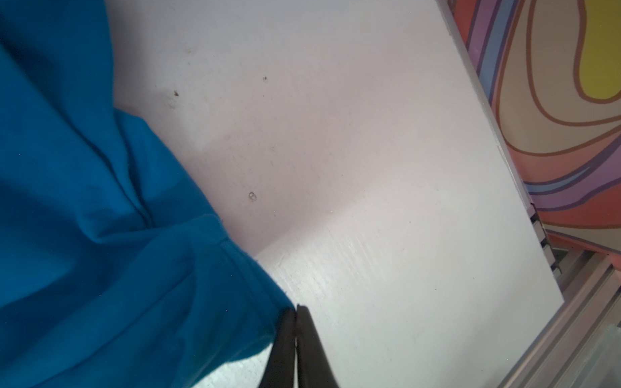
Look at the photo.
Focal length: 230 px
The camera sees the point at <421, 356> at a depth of 18.7 centimeters.
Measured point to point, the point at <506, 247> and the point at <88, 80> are 32.2 centimeters apart.
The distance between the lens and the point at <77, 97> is 9.5 centimeters.
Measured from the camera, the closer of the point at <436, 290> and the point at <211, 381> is the point at <211, 381>.
